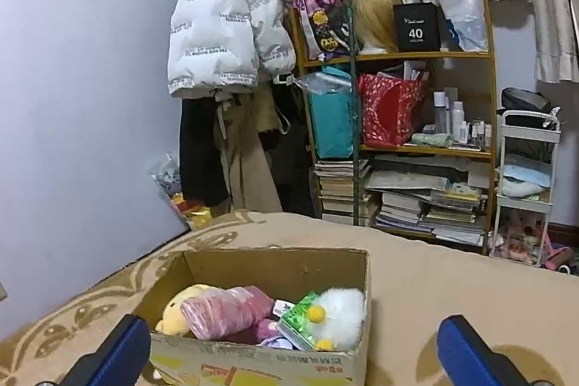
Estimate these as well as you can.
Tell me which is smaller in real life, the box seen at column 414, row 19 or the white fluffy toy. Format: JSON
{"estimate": "white fluffy toy"}
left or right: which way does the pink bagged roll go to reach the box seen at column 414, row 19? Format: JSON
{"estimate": "right"}
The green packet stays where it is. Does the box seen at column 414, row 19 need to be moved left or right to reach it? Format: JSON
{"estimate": "left"}
